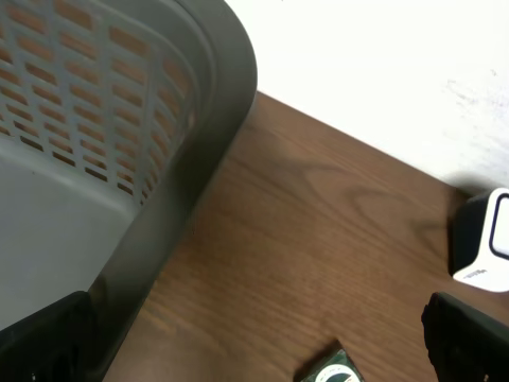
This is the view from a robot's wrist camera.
The grey basket at 84,96: still ahead of the fingertips after they advance 9 centimetres in the direction they face? (Y/N)
Y

Where is the grey basket at 84,96 left-right relative to the gripper fingers, and how far? Measure in centimeters. Spell it out.
Left twelve centimetres

